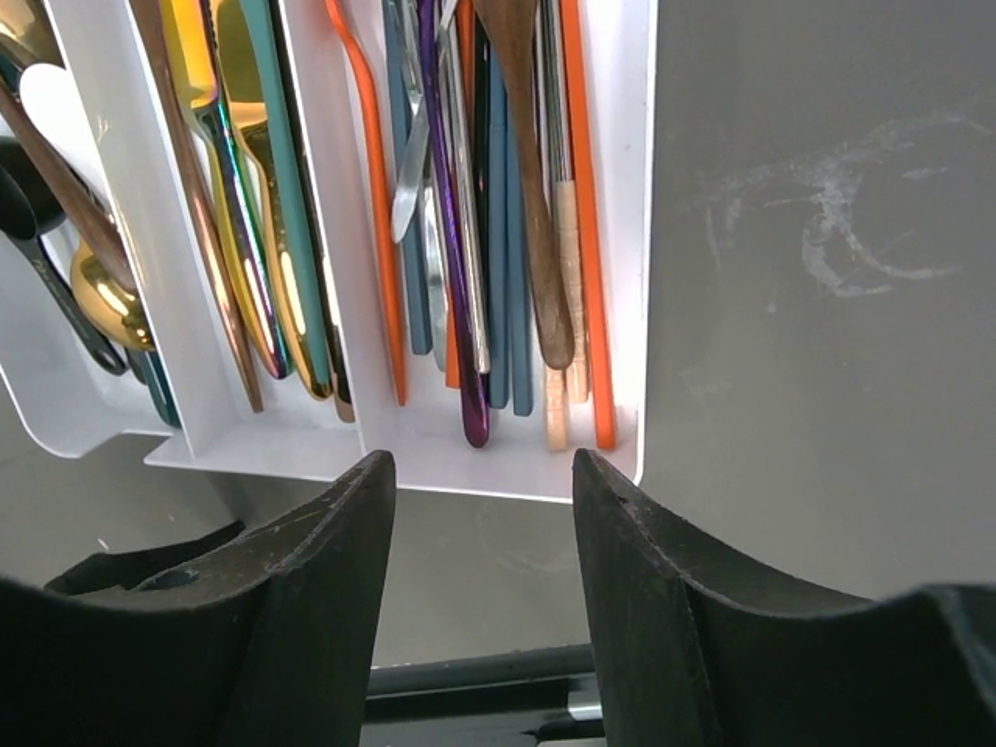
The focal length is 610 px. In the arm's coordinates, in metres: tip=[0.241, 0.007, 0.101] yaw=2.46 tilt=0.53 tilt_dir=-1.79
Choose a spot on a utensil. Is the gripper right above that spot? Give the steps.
Utensil: at (545, 263)
Where the gripper would land: (539, 356)
Offset right in the image ≈ 0.001 m
Offset up in the image ≈ 0.033 m
Image right, in the arm's axes = (cos(yaw), sin(yaw)) = (cos(2.46), sin(2.46)) = (-0.777, 0.630)
Image up, in the arm's axes = (-sin(yaw), cos(yaw)) = (-0.630, -0.777)
Move = offset right × image right + offset up × image up = 0.001 × (-0.777, 0.630) + 0.033 × (-0.630, -0.777) = (-0.022, -0.025) m
New position = tip + move = (0.241, 0.007) + (-0.022, -0.025) = (0.219, -0.018) m
Distance to move = √((-0.022)² + (-0.025)²) = 0.033 m
Lined up (within 0.02 m)? 0.033 ≥ 0.02, so no
